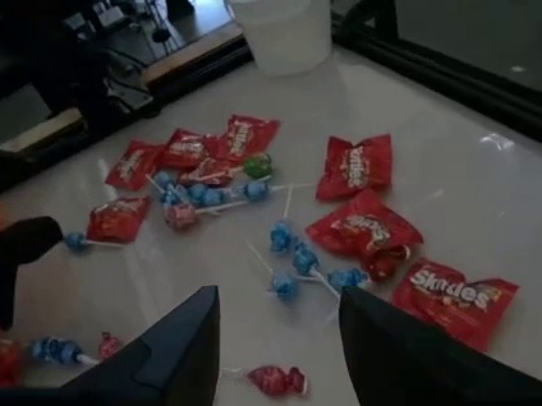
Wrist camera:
Can you confirm the red packet at 462,305 lies to the right of the end effector? (Y/N)
=> Y.
Moving forward 7 centimetres along where it's aimed, does the hand stay short of the red packet at 462,305? (Y/N)
=> Y.
To aim straight at the red packet at 462,305, how far up or down in the end effector's frame should the gripper travel? A rough figure will do.
=> 9 centimetres down.
